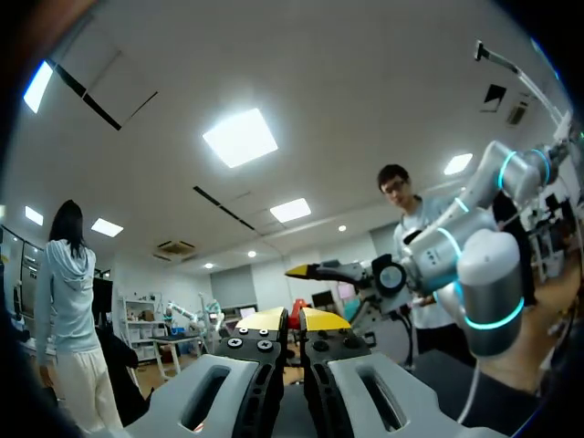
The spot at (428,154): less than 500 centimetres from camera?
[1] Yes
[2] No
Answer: 1
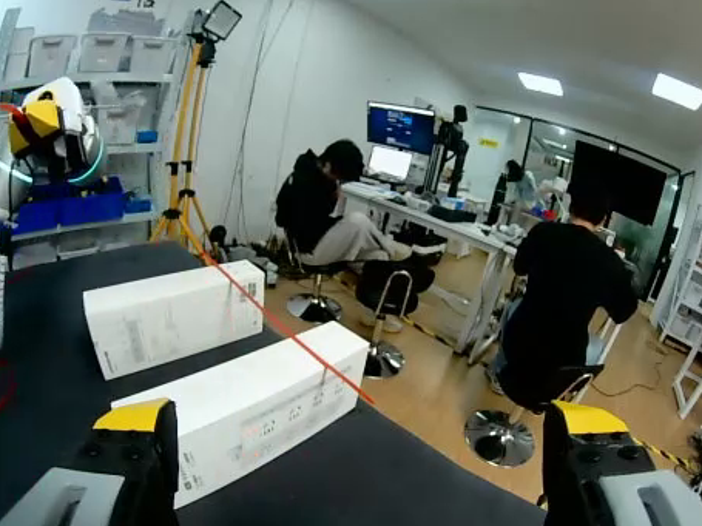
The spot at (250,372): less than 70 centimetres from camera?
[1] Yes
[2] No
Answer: 1
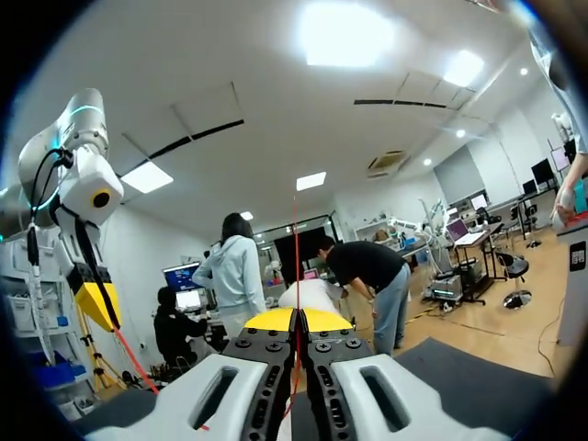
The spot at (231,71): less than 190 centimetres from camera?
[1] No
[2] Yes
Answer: 2
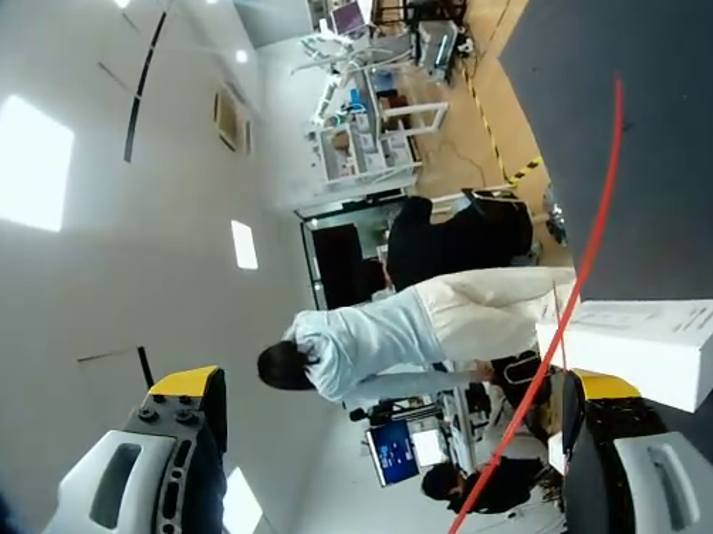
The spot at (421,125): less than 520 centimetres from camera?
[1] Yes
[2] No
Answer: 1
